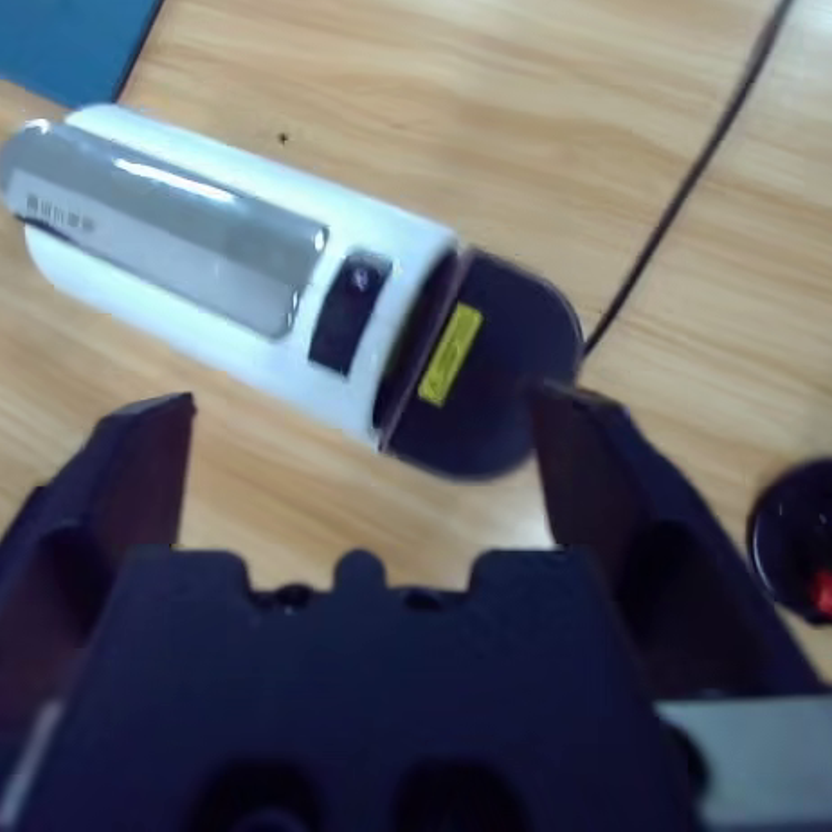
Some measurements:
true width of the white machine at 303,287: 9 centimetres
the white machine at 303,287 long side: 23 centimetres
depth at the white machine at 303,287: 21 centimetres
